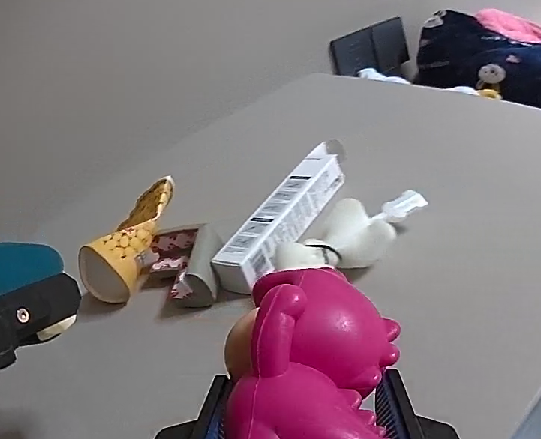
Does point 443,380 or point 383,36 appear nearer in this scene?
point 443,380

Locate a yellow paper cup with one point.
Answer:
(126, 247)

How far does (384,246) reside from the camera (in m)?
0.280

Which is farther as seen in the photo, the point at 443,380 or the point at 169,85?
the point at 169,85

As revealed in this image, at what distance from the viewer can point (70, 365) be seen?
0.969 ft

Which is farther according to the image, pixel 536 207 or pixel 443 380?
pixel 536 207

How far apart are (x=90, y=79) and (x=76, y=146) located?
0.078 meters

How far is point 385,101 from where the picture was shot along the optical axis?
1.690 feet

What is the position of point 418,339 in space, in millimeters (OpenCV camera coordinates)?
(80, 64, 234)

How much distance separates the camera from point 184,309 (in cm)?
31.1

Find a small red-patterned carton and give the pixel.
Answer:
(178, 255)

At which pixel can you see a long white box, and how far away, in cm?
[291, 210], 32.7 cm

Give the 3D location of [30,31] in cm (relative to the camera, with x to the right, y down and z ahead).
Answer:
(-26.1, -20.9, 42.3)

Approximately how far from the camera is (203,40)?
554mm

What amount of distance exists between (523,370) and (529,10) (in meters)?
1.215

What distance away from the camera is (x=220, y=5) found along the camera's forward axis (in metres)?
0.550

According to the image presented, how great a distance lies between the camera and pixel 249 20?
0.582 m

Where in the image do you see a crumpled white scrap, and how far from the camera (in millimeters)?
(359, 232), 286 millimeters

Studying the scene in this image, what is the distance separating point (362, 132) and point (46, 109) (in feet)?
1.131

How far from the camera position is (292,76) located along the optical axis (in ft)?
2.145

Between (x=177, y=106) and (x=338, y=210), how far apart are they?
1.103 ft
